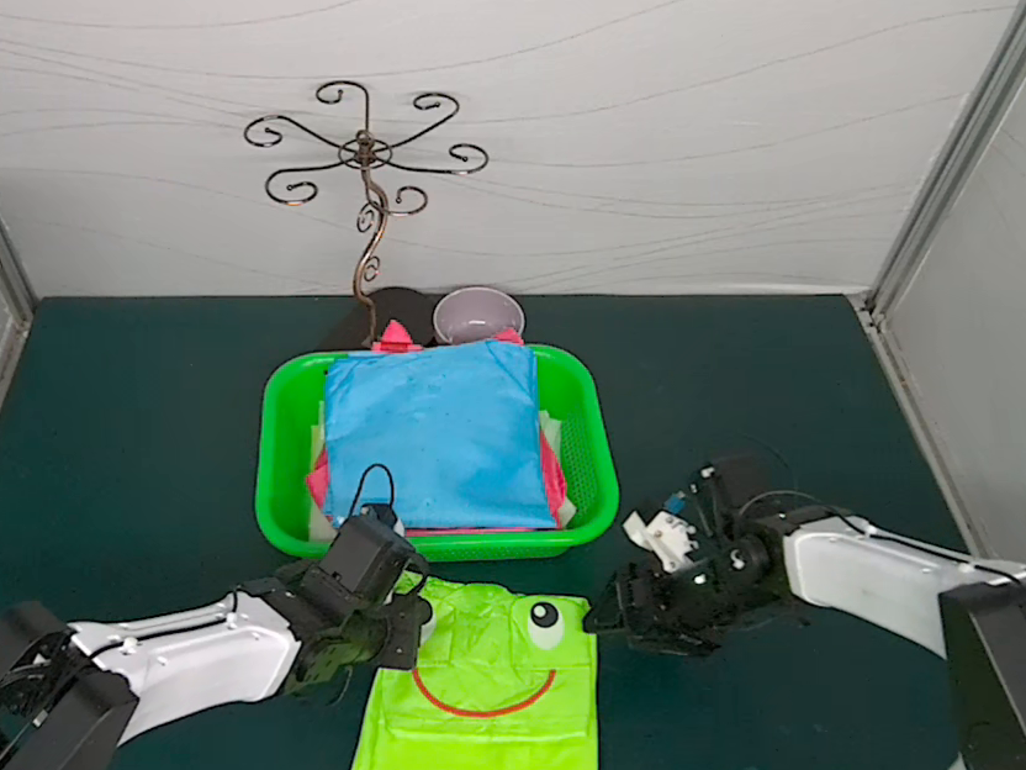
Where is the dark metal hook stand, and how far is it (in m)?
(368, 154), 0.933 m
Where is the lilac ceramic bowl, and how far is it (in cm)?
(460, 315), 115.3 cm
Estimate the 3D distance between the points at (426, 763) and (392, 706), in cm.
6.0
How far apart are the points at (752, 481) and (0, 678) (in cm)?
60.5
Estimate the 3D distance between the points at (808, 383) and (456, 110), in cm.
57.8
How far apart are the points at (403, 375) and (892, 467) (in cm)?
60.2
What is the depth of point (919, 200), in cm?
113.4
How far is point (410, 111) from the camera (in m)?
0.975
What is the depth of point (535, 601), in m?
0.937
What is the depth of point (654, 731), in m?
0.856
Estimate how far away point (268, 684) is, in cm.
63.2
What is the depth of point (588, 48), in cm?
98.3
